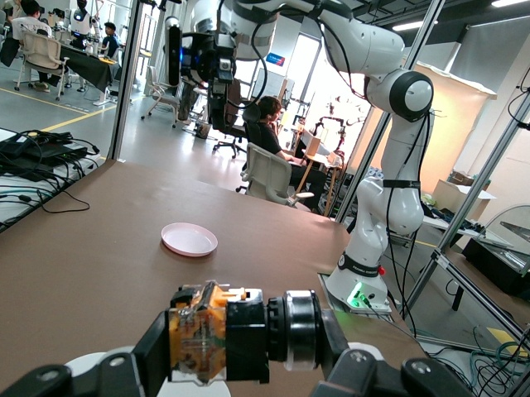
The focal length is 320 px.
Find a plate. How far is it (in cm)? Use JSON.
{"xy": [186, 239], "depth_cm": 105.2}
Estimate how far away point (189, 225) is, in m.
1.127
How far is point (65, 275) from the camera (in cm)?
75.8
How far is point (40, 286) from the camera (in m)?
0.706
